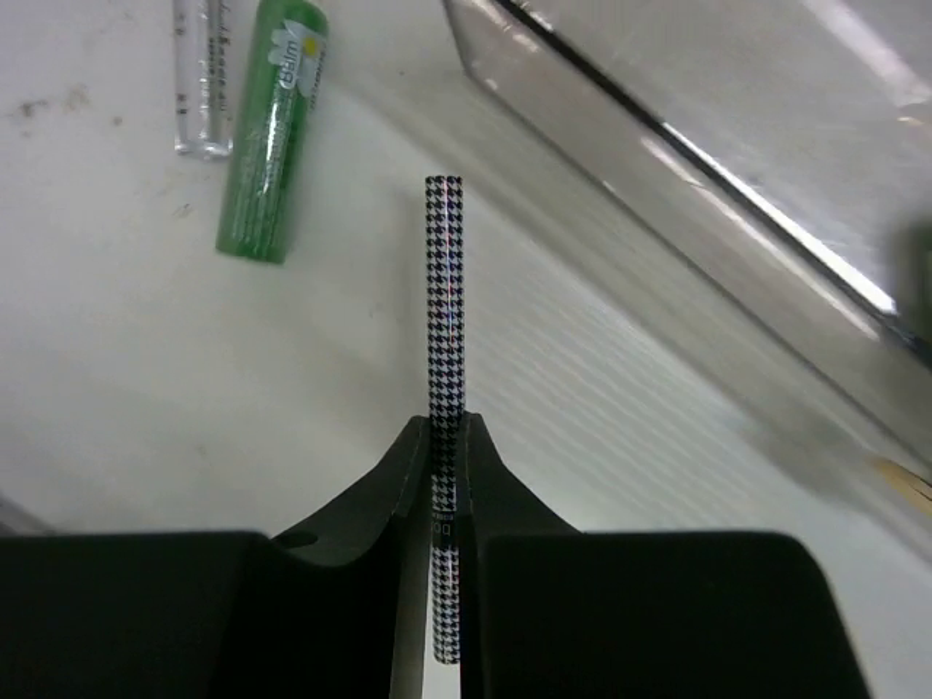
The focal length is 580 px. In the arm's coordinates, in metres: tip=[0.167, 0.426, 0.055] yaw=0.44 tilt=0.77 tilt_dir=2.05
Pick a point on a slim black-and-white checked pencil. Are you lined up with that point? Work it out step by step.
Slim black-and-white checked pencil: pixel (444, 190)
Spot straight below the gripper: (456, 406)
Offset right in the image ≈ 0.000 m
Offset up in the image ≈ 0.060 m
Image right, in the arm's axes = (cos(yaw), sin(yaw)) = (cos(0.44), sin(0.44)) = (0.905, 0.426)
Image up, in the arm's axes = (-sin(yaw), cos(yaw)) = (-0.426, 0.905)
Move = offset right × image right + offset up × image up = 0.000 × (0.905, 0.426) + 0.060 × (-0.426, 0.905) = (-0.026, 0.054) m
Target = tip + move = (0.167, 0.426) + (-0.026, 0.054) = (0.141, 0.480) m
Distance to move = √((-0.026)² + 0.054²) = 0.060 m
Lined up (within 0.02 m)? 0.060 ≥ 0.02, so no
